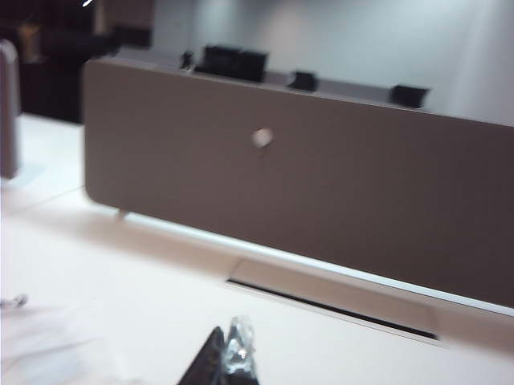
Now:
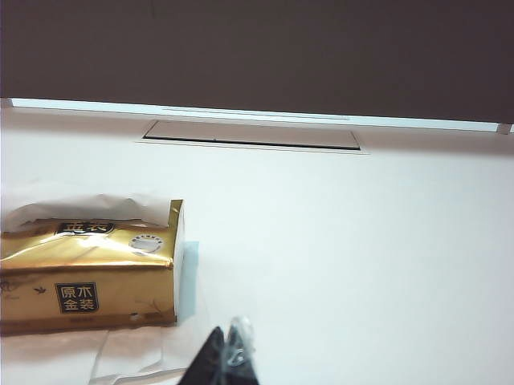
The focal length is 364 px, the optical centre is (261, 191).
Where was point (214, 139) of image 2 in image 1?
[291, 295]
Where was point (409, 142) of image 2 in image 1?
[495, 338]
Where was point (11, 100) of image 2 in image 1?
[127, 215]
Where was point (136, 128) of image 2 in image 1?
[223, 267]
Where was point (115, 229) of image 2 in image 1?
out of view
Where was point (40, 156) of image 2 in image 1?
[140, 290]
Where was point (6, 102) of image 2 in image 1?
[122, 215]
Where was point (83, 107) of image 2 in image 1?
[182, 230]
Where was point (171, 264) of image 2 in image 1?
out of view
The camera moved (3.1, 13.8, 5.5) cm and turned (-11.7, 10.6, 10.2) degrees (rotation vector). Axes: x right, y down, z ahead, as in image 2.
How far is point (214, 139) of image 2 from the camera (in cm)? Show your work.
Match in image 1: (291, 295)
Lens distortion: small
Without the rotation = (291, 295) rotated by (11.7, -10.6, -10.2) degrees = (235, 217)
Parallax in y = 217 − 139 = 78 px
Pixels from centre = 217 − 191 = 26 px
Depth = (focal length × move down − pixels from centre × move ahead) ÷ parallax = (364 × 13.8 − 26 × 5.5) ÷ 78 = (5023.2 − 143) ÷ 78 = 4880.2 ÷ 78 = 62.6 cm
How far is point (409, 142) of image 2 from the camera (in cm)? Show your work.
Match in image 1: (495, 338)
Lens distortion: small
Without the rotation = (495, 338) rotated by (11.7, -10.6, -10.2) degrees = (414, 216)
Parallax in y = 216 − 142 = 74 px
Pixels from centre = 216 − 191 = 25 px
Depth = (focal length × move down − pixels from centre × move ahead) ÷ parallax = (364 × 13.8 − 25 × 5.5) ÷ 74 = (5023.2 − 137.5) ÷ 74 = 4885.7 ÷ 74 = 66.0 cm
